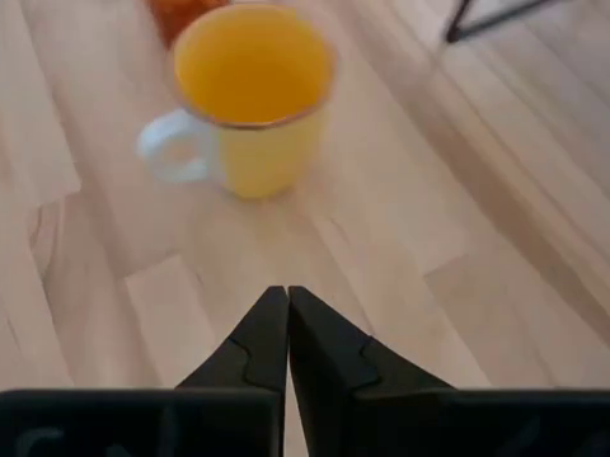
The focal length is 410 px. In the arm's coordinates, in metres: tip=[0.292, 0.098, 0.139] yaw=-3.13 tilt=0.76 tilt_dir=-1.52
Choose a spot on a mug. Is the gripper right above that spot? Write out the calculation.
Mug: pixel (253, 56)
Spot straight below the gripper: (278, 359)
Gap right in the picture ~ -0.012 m
Gap up in the picture ~ 0.165 m
Picture right, in the arm's axes = (cos(yaw), sin(yaw)) = (cos(-3.13), sin(-3.13)) = (-1.000, -0.012)
Picture up, in the arm's axes = (-sin(yaw), cos(yaw)) = (0.012, -1.000)
Move = gap right * picture right + gap up * picture up = -0.012 * (-1.000, -0.012) + 0.165 * (0.012, -1.000) = (0.014, -0.165) m
Target = tip + move = (0.292, 0.098) + (0.014, -0.165) = (0.306, -0.067) m
Length of the move = sqrt(0.014**2 + (-0.165)**2) = 0.166 m
Lined up (within 0.02 m)? 0.166 >= 0.02, so no
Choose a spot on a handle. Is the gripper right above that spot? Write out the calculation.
Handle: pixel (174, 126)
Spot straight below the gripper: (278, 359)
Gap right in the picture ~ -0.055 m
Gap up in the picture ~ 0.112 m
Picture right, in the arm's axes = (cos(yaw), sin(yaw)) = (cos(-3.13), sin(-3.13)) = (-1.000, -0.012)
Picture up, in the arm's axes = (-sin(yaw), cos(yaw)) = (0.012, -1.000)
Move = gap right * picture right + gap up * picture up = -0.055 * (-1.000, -0.012) + 0.112 * (0.012, -1.000) = (0.056, -0.111) m
Target = tip + move = (0.292, 0.098) + (0.056, -0.111) = (0.348, -0.013) m
Length of the move = sqrt(0.056**2 + (-0.111)**2) = 0.124 m
Lined up (within 0.02 m)? 0.124 >= 0.02, so no
